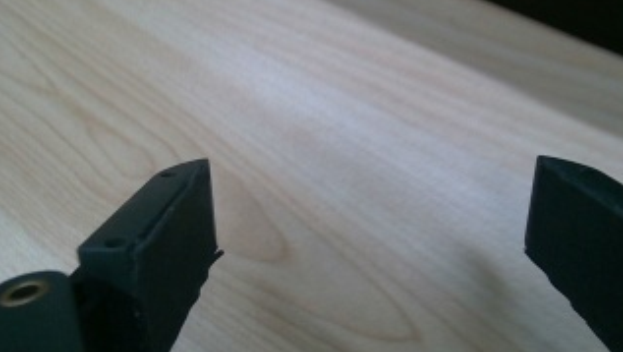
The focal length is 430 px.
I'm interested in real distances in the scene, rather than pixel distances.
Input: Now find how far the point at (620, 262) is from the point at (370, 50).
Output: approx. 10.5 centimetres
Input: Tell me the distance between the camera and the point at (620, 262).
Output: approx. 6.7 centimetres
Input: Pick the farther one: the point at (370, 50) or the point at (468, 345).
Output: the point at (370, 50)
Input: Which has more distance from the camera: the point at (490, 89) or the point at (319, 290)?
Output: the point at (490, 89)
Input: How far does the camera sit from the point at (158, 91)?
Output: approx. 15.0 centimetres
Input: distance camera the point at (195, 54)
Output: approx. 15.5 centimetres
